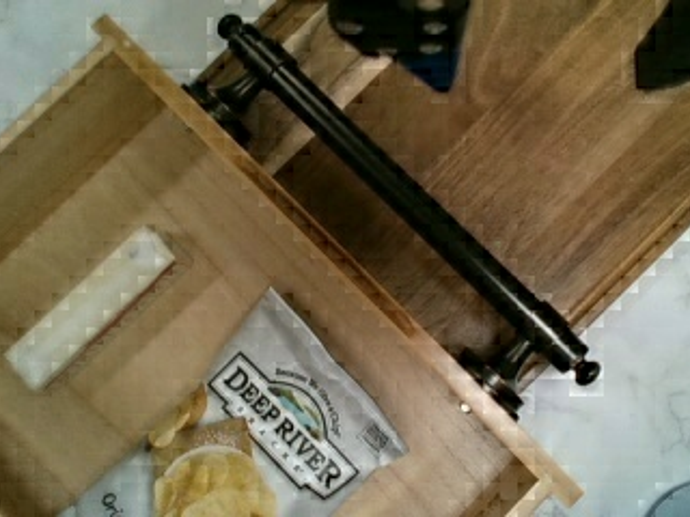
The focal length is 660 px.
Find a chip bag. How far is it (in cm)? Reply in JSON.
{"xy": [259, 442], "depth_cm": 38.6}
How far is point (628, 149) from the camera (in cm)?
44.7
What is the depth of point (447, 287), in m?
0.440
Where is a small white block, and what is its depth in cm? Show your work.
Position in the image: (89, 309)
Opposite edges: (19, 373), (163, 240)
Span in pixels = sqrt((163 - 19)^2 + (373 - 240)^2) = 196 px
True span: about 11.3 cm
Distance = focal length * true span / span in pixels = 660 * 11.3 / 196 = 38.1 cm
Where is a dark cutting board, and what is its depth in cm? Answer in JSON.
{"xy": [596, 162], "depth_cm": 44.7}
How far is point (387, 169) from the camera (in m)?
0.382
